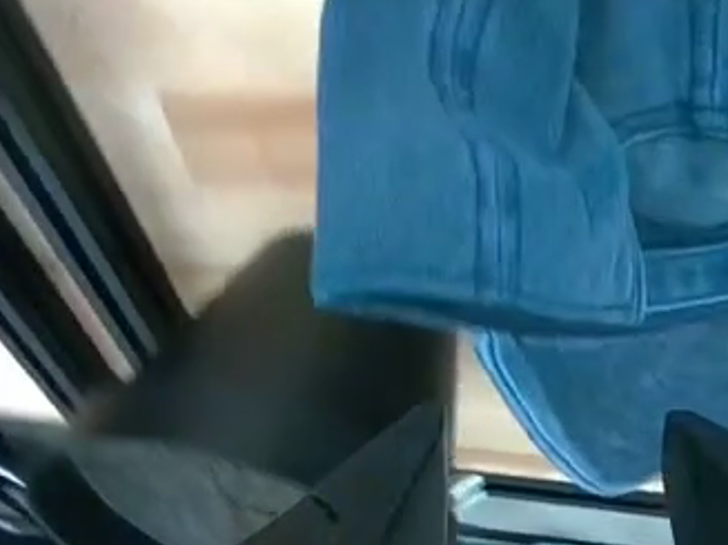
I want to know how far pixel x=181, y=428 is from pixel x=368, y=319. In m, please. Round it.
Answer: About 0.06 m
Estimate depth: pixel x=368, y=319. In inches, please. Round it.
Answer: About 8 in
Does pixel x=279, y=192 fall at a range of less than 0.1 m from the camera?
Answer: No
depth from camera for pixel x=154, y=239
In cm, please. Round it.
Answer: About 28 cm
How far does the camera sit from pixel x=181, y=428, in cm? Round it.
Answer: About 18 cm
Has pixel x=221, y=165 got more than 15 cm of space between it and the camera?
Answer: Yes
